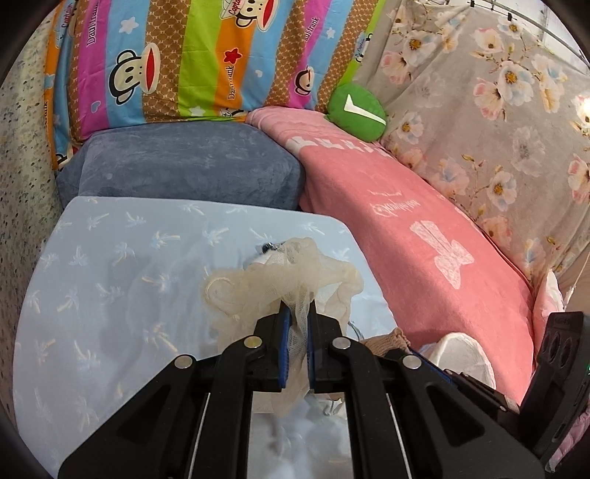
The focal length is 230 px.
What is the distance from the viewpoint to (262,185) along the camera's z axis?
2.254 feet

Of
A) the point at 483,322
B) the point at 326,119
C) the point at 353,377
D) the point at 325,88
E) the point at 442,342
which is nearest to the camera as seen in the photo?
the point at 353,377

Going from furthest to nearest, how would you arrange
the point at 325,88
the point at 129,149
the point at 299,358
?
the point at 325,88 → the point at 129,149 → the point at 299,358

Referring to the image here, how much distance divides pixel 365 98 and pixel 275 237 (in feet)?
3.487

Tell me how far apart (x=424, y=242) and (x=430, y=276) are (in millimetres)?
107

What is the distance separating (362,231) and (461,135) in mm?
774

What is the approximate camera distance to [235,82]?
2.293ft

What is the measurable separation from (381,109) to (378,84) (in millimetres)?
157

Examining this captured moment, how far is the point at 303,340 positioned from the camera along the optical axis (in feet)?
0.358

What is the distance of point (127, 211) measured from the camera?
34.6 cm

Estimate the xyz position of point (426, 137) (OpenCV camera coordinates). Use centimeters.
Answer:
(64.1, -52.6, 93.8)

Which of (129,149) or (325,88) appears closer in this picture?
(129,149)

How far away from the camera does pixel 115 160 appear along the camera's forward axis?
422 mm

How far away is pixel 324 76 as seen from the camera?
2.975 ft

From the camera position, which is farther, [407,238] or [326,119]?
[326,119]

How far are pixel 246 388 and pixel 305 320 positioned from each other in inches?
2.09

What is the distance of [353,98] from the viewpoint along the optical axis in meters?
1.024

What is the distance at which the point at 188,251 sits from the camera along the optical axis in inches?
13.38

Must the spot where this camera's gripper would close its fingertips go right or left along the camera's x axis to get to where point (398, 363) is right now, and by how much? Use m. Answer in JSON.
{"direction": "right", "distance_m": 0.035}

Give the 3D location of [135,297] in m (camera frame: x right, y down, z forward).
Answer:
(-0.233, 0.079, 0.251)

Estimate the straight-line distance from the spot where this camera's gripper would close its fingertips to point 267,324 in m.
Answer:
0.041

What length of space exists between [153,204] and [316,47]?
0.936 metres

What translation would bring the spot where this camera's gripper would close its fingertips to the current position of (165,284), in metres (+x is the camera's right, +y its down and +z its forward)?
(-0.196, 0.029, 0.155)

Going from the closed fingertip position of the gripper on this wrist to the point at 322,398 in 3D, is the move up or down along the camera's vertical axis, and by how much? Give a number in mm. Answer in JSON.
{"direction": "down", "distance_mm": 173}

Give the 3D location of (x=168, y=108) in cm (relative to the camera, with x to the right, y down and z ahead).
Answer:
(-47.9, -48.0, 61.8)

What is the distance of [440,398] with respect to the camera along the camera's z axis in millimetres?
48

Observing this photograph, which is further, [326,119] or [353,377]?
[326,119]
